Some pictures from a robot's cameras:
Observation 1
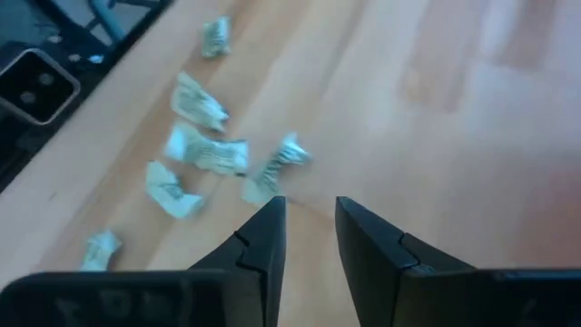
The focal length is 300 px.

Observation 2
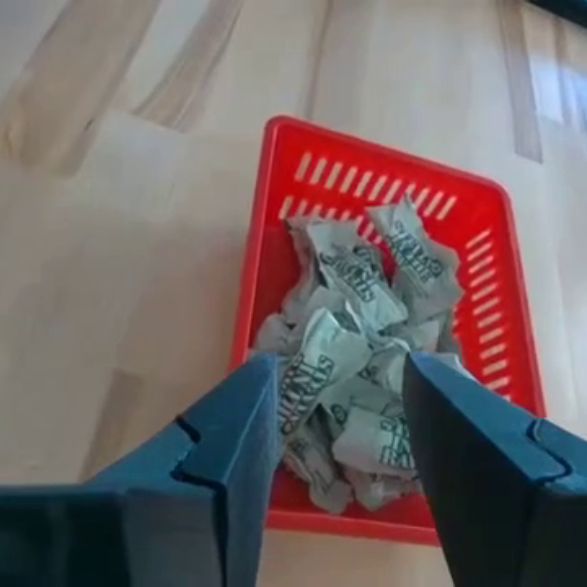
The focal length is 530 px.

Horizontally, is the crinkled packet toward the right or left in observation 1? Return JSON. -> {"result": "left"}
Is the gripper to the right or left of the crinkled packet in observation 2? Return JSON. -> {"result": "left"}
